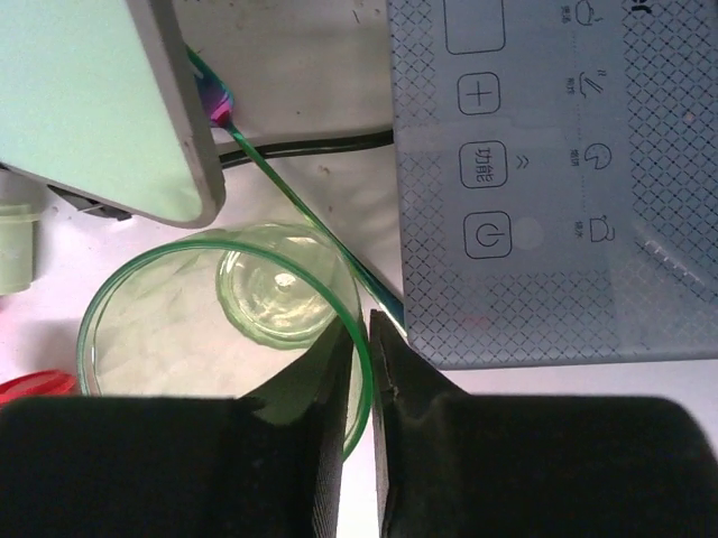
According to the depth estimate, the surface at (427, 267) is 16.3 centimetres from the camera.
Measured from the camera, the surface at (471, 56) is 16.1 centimetres away.
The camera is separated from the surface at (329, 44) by 21.0 centimetres.
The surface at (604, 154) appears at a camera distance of 15.8 centimetres.
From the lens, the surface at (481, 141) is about 16.1 centimetres away.
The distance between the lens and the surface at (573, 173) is 15.9 centimetres.
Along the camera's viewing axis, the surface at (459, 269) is 16.3 centimetres out.
